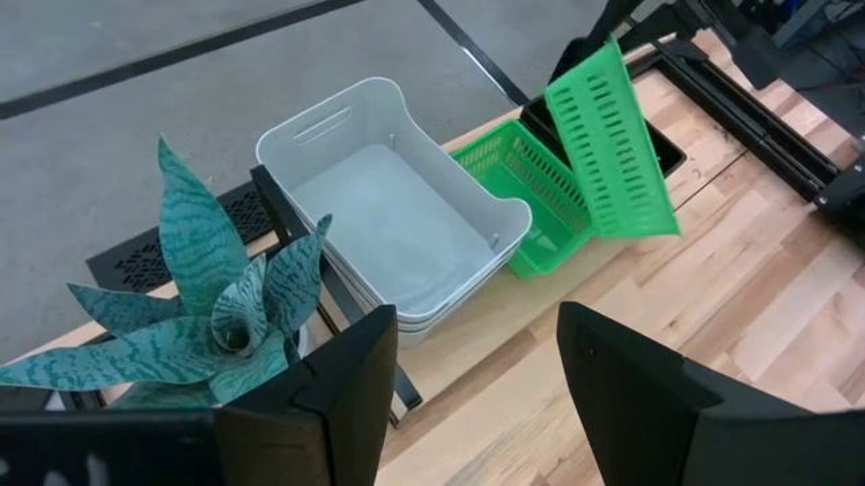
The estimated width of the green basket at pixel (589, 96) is 6.2 cm.
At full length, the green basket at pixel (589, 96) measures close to 14.5 cm.
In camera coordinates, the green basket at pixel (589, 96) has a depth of 33.4 cm.
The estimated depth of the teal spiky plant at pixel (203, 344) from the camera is 30.0 cm.
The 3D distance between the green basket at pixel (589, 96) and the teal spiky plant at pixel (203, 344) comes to 33.5 cm.
